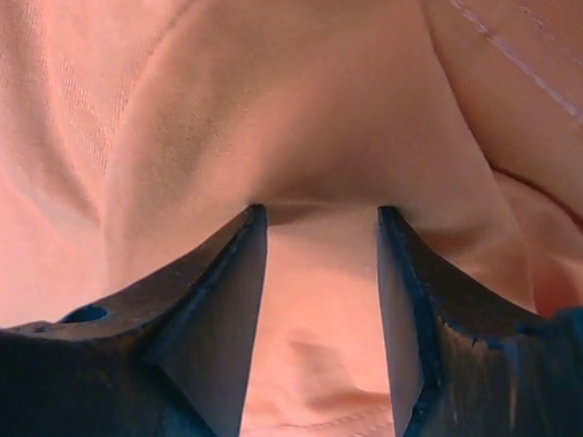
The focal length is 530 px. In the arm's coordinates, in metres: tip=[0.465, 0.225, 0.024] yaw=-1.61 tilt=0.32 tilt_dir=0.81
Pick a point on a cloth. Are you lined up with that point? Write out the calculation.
Cloth: at (203, 24)
Spot straight below the gripper: (319, 216)
Gap right in the image ≈ -0.023 m
Gap up in the image ≈ 0.057 m
Image right, in the arm's axes = (cos(yaw), sin(yaw)) = (cos(-1.61), sin(-1.61)) = (-0.039, -0.999)
Image up, in the arm's axes = (-sin(yaw), cos(yaw)) = (0.999, -0.039)
Move = gap right * image right + gap up * image up = -0.023 * (-0.039, -0.999) + 0.057 * (0.999, -0.039) = (0.058, 0.021) m
New position = tip + move = (0.465, 0.225) + (0.058, 0.021) = (0.523, 0.246) m
Distance to move = sqrt(0.058^2 + 0.021^2) = 0.062 m
Lined up (within 0.02 m)? 0.062 >= 0.02, so no
